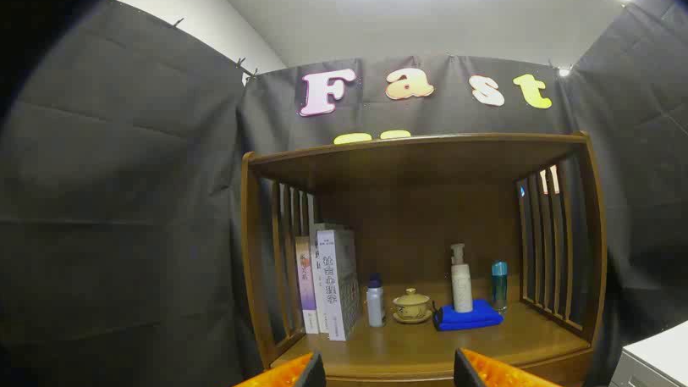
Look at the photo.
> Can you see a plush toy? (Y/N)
N
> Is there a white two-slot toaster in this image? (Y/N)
N
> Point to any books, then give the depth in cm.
(330,283), 48.3 cm
